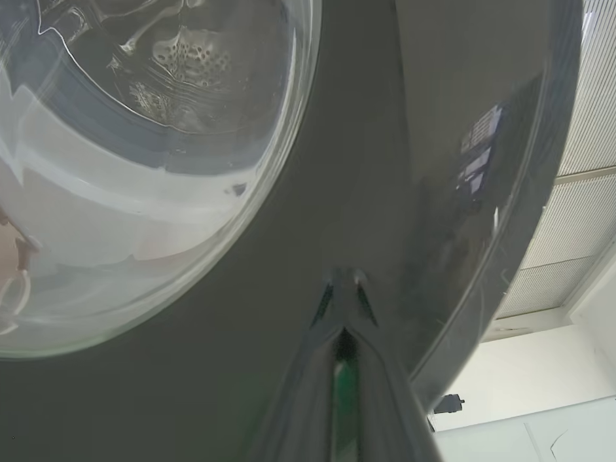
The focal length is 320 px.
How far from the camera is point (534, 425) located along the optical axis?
111.4cm

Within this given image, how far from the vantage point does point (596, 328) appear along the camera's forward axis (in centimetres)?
211.3

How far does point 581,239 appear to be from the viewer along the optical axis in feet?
6.532

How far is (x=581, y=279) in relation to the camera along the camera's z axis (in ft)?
7.414

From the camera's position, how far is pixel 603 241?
6.538 feet

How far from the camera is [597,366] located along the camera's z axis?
198.2cm
